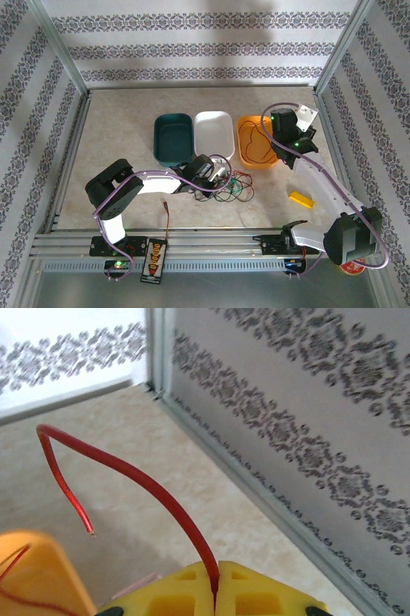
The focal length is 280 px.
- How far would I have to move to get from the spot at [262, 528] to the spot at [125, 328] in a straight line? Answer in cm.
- Around 40.5 centimeters.
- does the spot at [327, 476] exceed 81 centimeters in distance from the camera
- Nope.
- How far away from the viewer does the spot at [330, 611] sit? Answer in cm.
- Around 32.0 centimeters.
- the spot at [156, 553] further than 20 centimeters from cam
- Yep.
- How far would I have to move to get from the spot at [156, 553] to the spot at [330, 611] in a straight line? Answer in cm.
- Around 21.7 centimeters.
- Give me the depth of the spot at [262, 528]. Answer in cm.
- Around 38.2 centimeters.
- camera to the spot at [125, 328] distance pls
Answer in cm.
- Around 49.6 centimeters.
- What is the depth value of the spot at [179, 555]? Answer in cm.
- Around 34.1 centimeters.
